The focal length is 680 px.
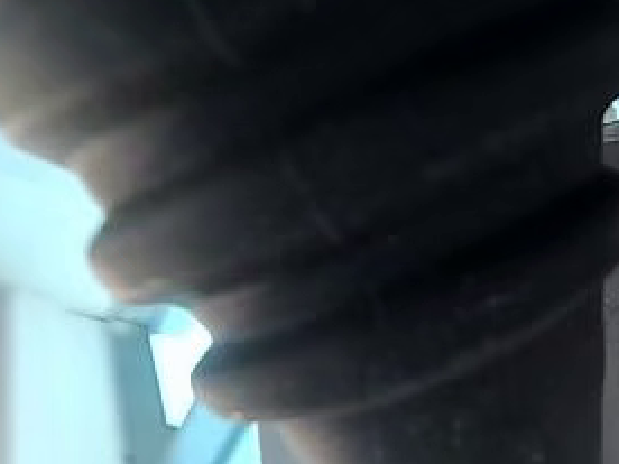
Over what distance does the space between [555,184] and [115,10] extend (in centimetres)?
3.4

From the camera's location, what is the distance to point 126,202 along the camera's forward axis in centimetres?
5.7

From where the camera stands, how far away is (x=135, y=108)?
5.3 cm

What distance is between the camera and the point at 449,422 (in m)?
0.057

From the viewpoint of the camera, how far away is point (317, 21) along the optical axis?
1.91 inches

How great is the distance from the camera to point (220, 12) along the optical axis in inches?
1.88

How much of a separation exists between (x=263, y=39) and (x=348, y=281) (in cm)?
1.8

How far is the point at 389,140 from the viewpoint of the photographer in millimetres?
51

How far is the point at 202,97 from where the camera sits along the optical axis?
0.168ft

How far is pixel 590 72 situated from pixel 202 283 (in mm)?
35

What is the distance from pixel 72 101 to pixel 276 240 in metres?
0.017

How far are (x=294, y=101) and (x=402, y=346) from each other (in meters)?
0.020

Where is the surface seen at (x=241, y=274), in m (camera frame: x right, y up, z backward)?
(-0.005, -0.004, -0.056)

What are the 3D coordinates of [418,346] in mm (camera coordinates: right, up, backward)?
(9, -9, -54)

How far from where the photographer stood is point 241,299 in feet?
0.187

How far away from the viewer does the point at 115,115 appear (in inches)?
2.13

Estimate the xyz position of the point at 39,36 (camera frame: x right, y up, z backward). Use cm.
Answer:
(-1.7, 1.2, -5.3)
